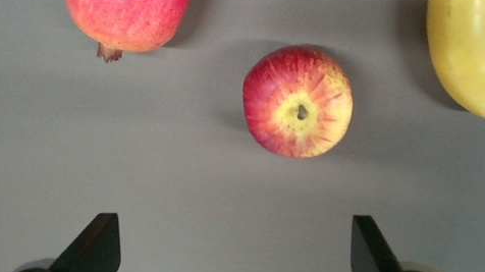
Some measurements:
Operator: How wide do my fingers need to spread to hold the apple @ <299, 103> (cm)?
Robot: Approximately 6.7 cm.
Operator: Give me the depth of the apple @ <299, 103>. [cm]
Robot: 24.2 cm.
